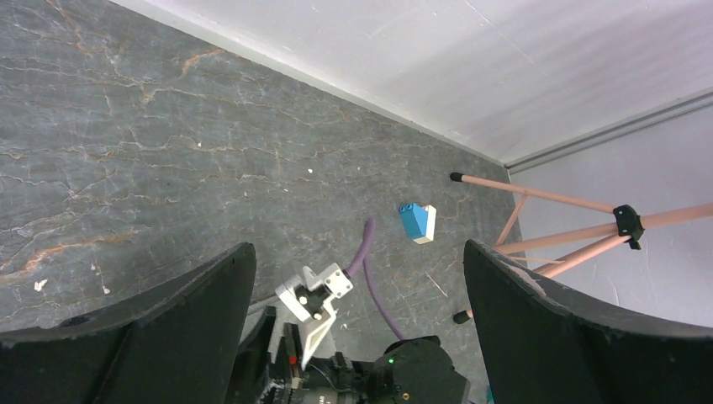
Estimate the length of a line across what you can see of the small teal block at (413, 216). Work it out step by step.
Actual size ≈ 6.1 cm
Endpoints: (413, 204), (413, 238)
Size in pixels = 238 - 204 = 34 px
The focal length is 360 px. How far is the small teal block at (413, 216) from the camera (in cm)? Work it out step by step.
Depth = focal length · actual size / size in pixels = 360 · 6.1 / 34 = 64.6 cm
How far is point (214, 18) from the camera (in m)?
0.477
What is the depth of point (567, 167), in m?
0.918
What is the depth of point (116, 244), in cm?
35.3
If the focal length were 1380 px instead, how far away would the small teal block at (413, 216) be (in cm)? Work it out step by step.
Depth = focal length · actual size / size in pixels = 1380 · 6.1 / 34 = 247.6 cm
